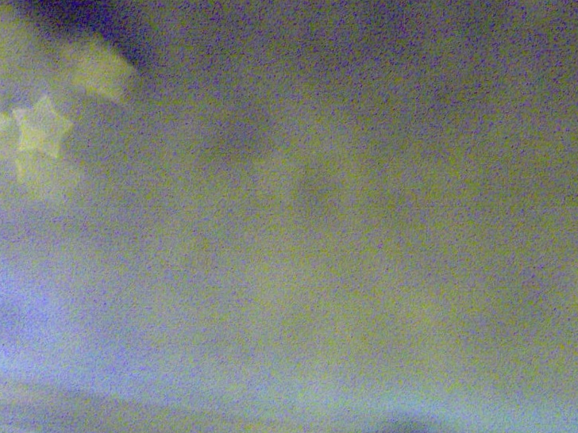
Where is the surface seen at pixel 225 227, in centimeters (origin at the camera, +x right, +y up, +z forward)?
(-71, -13, 884)

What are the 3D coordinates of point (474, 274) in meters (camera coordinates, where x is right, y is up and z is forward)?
(1.61, -0.50, 6.90)

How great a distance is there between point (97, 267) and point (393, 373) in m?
4.81

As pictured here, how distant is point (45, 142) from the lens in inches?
433

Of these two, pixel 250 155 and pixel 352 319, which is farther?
pixel 250 155

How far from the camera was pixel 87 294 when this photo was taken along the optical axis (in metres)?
10.5

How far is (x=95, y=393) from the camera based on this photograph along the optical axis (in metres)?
9.92

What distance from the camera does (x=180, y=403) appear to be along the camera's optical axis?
8841 millimetres

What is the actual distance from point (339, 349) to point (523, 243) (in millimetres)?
2065

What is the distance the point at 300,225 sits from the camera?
26.7 ft

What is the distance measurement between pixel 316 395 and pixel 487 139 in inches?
113

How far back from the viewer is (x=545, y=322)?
6.36 meters

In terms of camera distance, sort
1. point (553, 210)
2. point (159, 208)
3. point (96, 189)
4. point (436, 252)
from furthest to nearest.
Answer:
point (96, 189) → point (159, 208) → point (436, 252) → point (553, 210)

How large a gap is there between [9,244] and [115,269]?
2.56 m

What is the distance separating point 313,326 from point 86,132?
4285mm

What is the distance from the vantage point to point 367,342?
24.4 ft

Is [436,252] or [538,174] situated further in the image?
[436,252]

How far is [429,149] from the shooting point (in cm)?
711

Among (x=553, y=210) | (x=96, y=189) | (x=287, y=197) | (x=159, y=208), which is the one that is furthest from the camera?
(x=96, y=189)

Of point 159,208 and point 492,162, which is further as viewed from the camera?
point 159,208

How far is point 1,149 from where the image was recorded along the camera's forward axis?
38.4 feet

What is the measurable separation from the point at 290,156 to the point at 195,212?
1.57m

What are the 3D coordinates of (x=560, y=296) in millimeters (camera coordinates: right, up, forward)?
(2160, -625, 6327)
